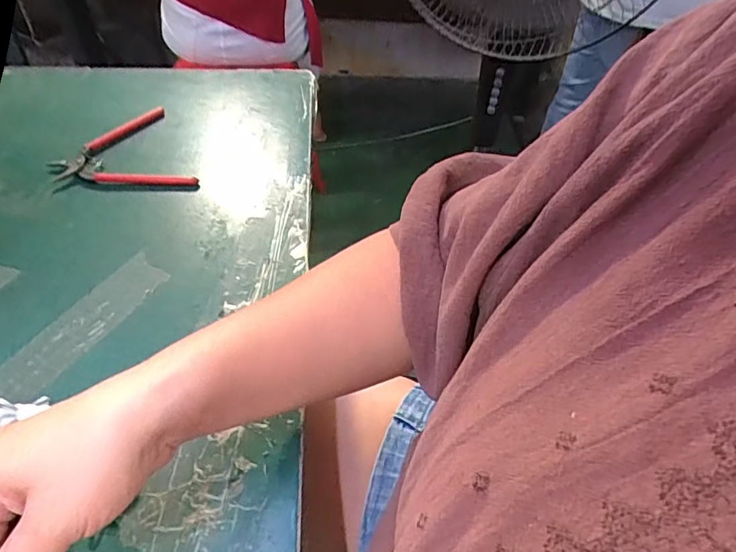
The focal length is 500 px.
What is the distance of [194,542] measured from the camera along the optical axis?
0.918ft

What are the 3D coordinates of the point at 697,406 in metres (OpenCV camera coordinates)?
(0.094, 0.037, 0.143)

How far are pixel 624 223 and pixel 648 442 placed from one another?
7.6 cm

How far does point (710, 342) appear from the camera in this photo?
5.79 inches

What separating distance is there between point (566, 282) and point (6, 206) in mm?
497

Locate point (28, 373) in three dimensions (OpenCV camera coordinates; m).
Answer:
(-0.236, 0.068, 0.346)

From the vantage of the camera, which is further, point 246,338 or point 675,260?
point 246,338

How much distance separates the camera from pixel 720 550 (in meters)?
0.13

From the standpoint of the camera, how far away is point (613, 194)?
179mm

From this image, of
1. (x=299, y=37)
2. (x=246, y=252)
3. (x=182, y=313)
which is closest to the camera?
(x=182, y=313)

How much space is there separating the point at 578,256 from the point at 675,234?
34 millimetres

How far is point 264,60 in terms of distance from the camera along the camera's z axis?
1.21 meters

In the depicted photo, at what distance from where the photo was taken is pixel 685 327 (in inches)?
6.10

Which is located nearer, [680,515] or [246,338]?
[680,515]

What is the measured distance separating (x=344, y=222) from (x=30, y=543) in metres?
1.43

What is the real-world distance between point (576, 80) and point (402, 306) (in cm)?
127.9

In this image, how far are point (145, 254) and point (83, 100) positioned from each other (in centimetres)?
28.5

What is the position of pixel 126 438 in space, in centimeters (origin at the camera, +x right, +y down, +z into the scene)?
(-10.6, 7.1, 21.8)

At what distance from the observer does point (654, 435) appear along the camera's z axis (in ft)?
0.48

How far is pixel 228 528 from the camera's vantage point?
0.29m

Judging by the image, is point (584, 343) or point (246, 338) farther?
point (246, 338)

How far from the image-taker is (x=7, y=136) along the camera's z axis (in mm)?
535

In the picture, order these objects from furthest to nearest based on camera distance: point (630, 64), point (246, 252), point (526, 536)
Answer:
point (246, 252) > point (630, 64) > point (526, 536)
